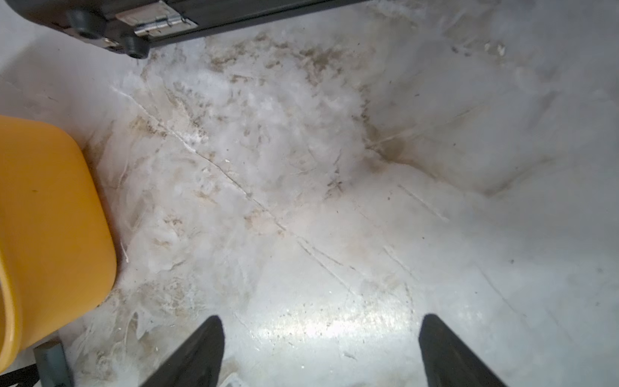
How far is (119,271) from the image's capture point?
0.706 ft

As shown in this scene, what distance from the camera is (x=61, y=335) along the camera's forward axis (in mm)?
252

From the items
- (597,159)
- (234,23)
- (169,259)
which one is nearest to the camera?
(597,159)

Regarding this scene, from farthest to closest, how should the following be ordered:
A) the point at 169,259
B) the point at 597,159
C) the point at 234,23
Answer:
the point at 169,259
the point at 234,23
the point at 597,159

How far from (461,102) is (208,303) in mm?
199

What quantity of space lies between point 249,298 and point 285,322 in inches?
1.13

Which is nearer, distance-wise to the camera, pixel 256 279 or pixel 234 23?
pixel 234 23

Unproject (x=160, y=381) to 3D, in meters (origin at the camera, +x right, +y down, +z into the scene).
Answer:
(-0.038, 0.045, 0.069)

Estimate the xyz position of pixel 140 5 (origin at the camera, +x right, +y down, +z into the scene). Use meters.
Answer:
(-0.081, -0.084, 0.123)

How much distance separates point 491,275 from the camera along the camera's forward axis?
12.4 centimetres

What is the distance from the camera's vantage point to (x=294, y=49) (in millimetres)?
144

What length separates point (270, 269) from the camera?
16.7cm

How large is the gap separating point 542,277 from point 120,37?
257 mm

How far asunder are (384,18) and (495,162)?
0.286 ft

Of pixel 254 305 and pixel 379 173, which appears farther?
pixel 254 305

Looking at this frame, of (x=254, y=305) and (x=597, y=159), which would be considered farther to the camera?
(x=254, y=305)

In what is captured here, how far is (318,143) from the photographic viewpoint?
0.479 feet

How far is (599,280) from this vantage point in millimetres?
109

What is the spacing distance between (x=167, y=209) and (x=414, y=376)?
19.0cm

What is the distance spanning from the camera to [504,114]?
113 mm

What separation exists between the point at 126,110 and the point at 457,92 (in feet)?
0.720

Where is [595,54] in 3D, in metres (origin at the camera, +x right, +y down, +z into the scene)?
(0.122, -0.055, 0.099)

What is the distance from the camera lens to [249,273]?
0.173 meters
